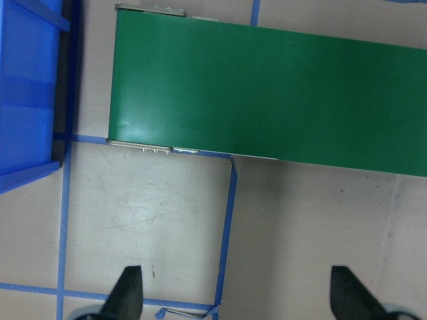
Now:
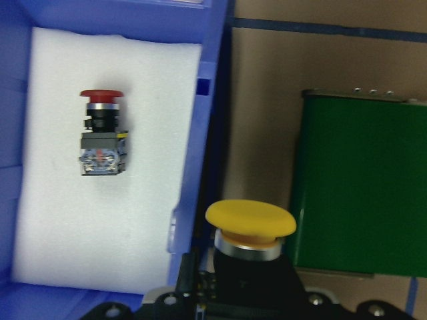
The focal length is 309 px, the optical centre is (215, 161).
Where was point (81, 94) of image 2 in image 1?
out of view
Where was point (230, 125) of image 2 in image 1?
[84, 41]
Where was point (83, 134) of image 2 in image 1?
out of view
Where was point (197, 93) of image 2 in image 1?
out of view
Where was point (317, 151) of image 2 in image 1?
[125, 52]
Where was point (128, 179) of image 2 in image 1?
out of view
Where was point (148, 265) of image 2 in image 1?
hidden
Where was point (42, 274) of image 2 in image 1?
out of view
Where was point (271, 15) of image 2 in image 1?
out of view
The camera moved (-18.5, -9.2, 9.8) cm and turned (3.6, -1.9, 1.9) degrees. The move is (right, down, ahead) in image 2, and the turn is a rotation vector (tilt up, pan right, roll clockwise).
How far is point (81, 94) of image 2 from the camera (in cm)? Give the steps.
In image 1: out of view, so can't triangulate
Depth ~ 27.6 cm
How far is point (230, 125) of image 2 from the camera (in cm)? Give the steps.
In image 1: (84, 41)
Lens distortion: small
Without the rotation = (84, 41) rotated by (-3.6, 1.9, -1.9) degrees = (95, 68)
Parallax in x = 95 - 230 = -135 px
Pixels from centre = 95 - 215 = -120 px
Depth = (focal length * move right - pixels from centre * move ahead) / parallax = (309 * (-18.5) - (-120) * 9.8) / (-135) = (-5716.5 - (-1176)) / (-135) = -4540.5 / (-135) = 33.6 cm
